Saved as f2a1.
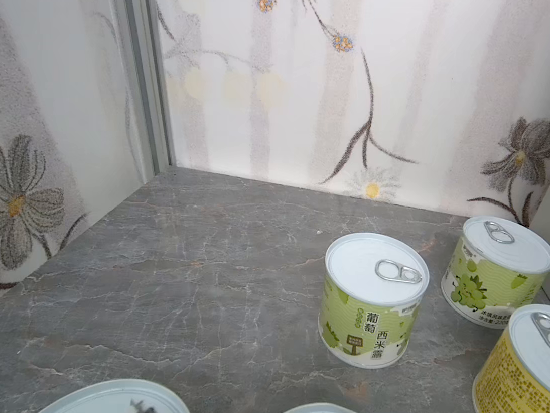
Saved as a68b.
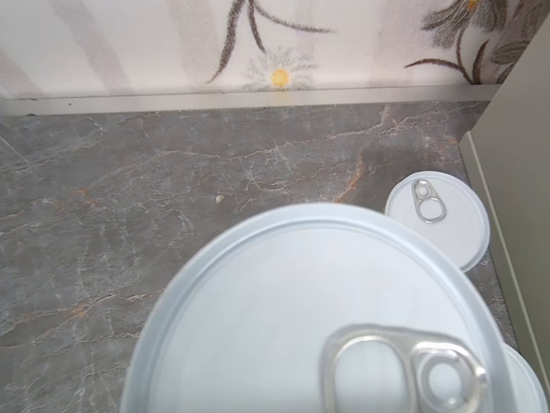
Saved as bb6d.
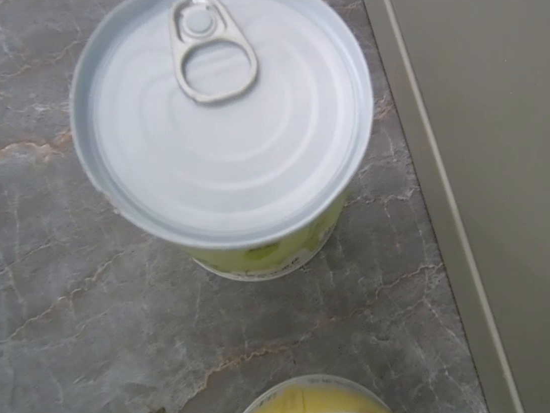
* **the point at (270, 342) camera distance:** 12.8 centimetres
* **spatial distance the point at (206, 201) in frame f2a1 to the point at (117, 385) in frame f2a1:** 27.9 centimetres
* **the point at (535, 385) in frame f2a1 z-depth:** 15.7 centimetres
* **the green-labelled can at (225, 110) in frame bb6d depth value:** 9.1 centimetres
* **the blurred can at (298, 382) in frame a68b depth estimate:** 6.4 centimetres
